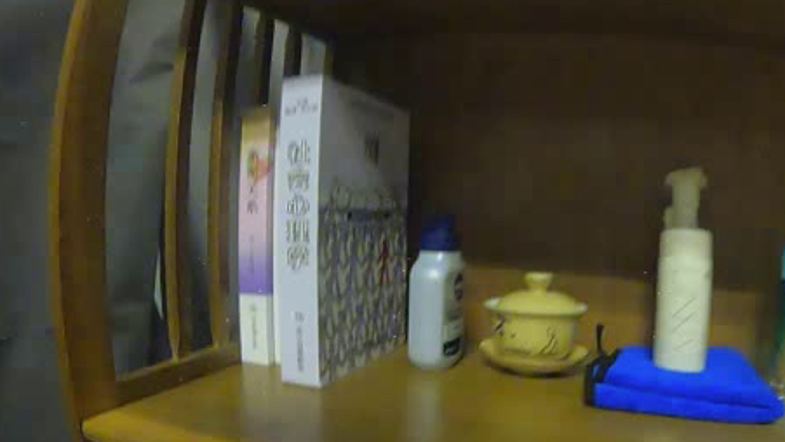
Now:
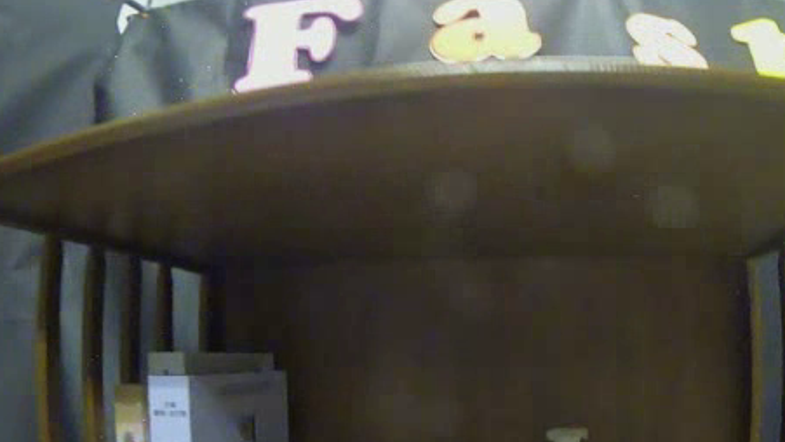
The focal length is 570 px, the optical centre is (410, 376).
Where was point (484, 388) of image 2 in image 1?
[605, 149]
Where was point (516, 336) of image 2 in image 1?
[636, 103]
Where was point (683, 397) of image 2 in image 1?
out of view
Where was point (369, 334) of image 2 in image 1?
[493, 96]
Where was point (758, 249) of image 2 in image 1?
out of view
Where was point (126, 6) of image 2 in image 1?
out of view
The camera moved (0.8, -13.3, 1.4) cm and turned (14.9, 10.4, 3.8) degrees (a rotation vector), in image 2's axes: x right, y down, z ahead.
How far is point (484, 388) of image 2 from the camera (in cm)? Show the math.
Match in image 1: (605, 149)
Lens distortion: too large to triangulate
Depth by eye ≈ 53.2 cm
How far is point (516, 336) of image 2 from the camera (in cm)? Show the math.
Match in image 1: (636, 103)
Lens distortion: too large to triangulate
Depth by eye ≈ 52.5 cm
